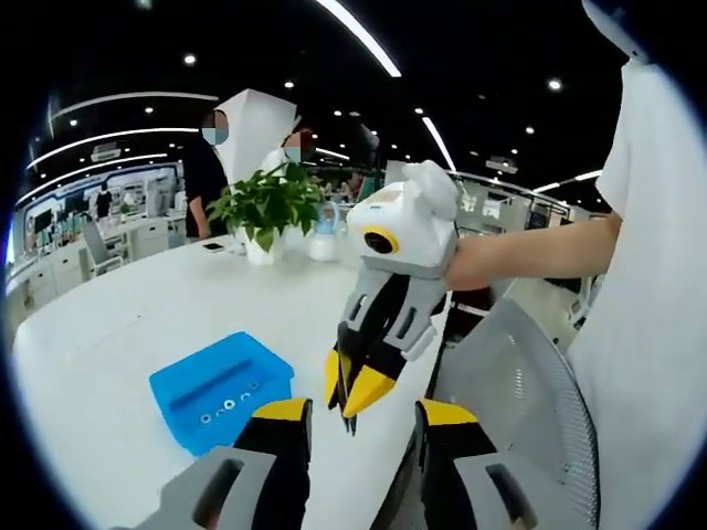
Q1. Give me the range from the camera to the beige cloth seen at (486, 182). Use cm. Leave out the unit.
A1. not visible

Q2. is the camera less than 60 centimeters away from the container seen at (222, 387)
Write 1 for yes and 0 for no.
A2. 1

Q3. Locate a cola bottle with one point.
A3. not visible

